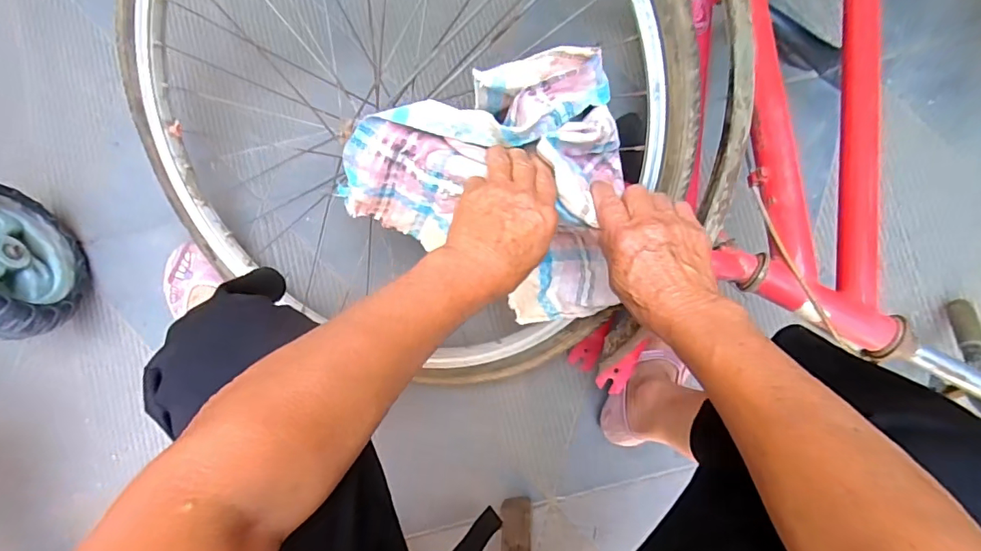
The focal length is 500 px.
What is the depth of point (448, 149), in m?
0.446
